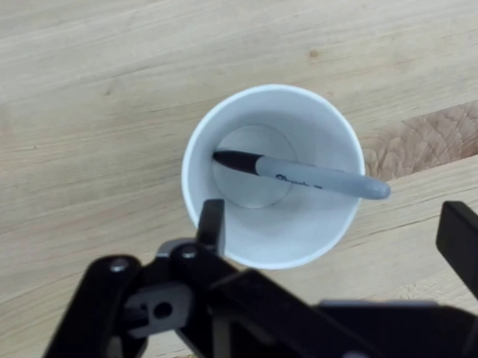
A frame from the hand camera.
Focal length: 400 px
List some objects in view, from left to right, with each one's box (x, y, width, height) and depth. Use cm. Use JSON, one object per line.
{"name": "white cup", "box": [181, 84, 184, 185], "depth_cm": 25.1}
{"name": "gray marker pen", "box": [212, 151, 179, 49], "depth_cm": 18.4}

